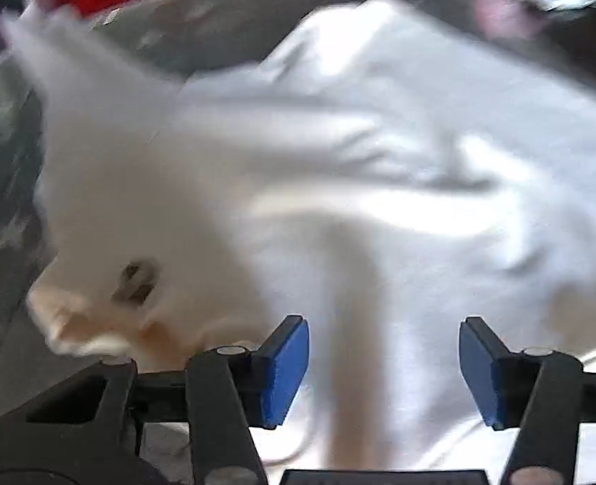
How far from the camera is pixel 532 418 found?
67 millimetres

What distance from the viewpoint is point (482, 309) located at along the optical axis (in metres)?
0.199

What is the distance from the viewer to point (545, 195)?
0.243 metres

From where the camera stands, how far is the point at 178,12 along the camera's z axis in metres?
0.423

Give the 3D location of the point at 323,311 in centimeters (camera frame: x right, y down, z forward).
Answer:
(1.0, 2.7, 20.5)

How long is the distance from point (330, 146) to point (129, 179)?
0.350ft

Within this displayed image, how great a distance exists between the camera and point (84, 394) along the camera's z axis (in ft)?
0.270

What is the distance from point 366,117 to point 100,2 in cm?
174.8

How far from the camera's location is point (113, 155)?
265 millimetres

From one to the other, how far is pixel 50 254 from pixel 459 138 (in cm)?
22.4

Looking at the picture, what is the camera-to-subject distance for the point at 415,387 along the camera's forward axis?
0.182 metres

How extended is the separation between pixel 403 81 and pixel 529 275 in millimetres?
165

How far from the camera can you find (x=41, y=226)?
0.813 ft

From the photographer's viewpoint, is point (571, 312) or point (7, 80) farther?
point (7, 80)

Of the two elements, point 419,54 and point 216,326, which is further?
point 419,54

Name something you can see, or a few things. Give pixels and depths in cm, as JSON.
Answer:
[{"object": "white garment", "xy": [384, 166], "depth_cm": 26.0}]

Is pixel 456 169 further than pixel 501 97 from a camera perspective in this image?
No

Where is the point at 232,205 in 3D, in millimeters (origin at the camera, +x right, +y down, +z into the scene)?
(-31, -17, 243)
